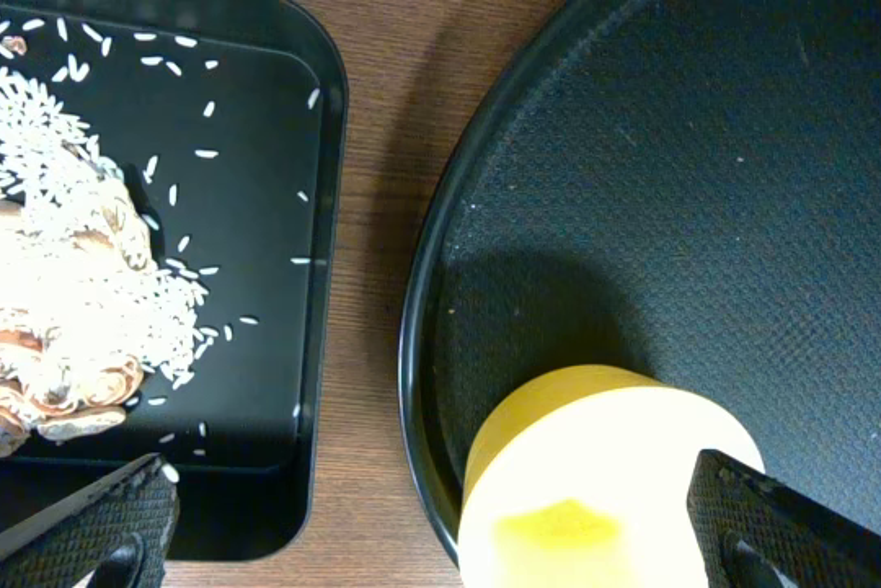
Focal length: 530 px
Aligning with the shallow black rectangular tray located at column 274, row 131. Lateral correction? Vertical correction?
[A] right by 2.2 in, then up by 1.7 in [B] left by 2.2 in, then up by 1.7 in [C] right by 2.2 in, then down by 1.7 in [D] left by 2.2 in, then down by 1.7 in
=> [B]
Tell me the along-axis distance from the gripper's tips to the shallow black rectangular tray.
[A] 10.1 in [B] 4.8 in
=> [B]
